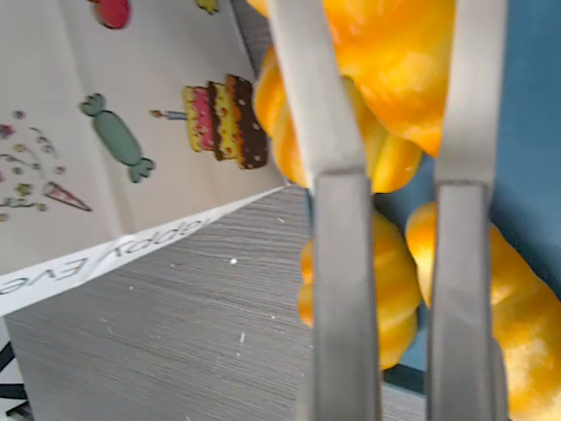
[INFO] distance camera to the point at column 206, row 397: 19.2 inches
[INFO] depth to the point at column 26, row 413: 31.8 inches
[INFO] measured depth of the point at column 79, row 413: 26.1 inches
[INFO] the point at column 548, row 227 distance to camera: 9.5 inches
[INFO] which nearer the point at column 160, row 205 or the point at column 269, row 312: the point at column 160, row 205
